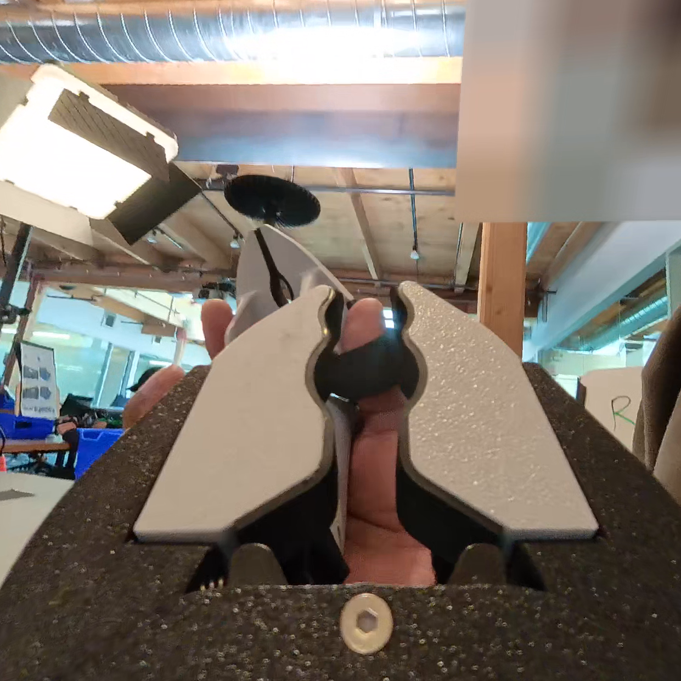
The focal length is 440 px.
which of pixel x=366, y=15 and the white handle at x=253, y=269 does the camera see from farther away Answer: pixel x=366, y=15
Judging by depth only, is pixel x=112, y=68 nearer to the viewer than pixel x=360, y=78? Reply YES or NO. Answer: NO
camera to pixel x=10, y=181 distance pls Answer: 2.6 ft
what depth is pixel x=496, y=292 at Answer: 6.0 ft
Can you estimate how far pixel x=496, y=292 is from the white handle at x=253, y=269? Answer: 5.8 ft
